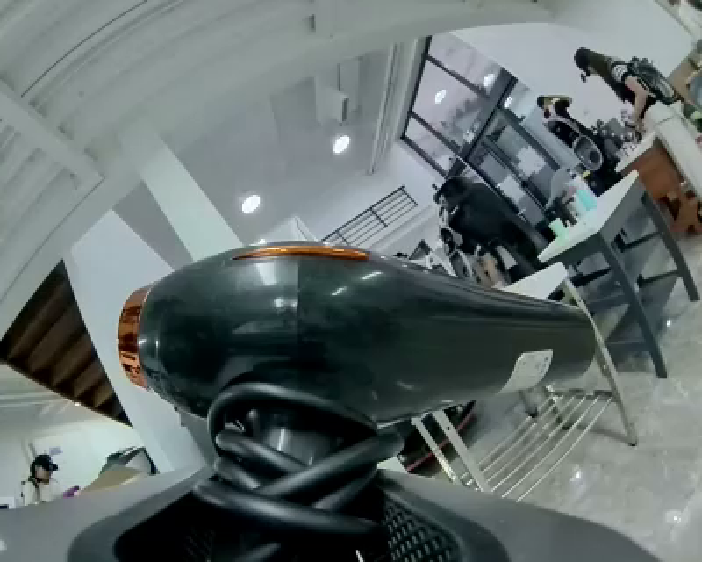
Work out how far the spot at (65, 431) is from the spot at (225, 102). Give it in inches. It's about 162.9 inches.
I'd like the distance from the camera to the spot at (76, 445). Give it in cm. 176.9 centimeters.
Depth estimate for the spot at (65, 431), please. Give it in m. 1.757 meters.
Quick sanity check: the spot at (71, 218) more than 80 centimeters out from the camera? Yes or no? Yes.
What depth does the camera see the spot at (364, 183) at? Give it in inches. That's 308.0 inches.
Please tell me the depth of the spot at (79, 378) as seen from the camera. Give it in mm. 1813 millimeters or so.
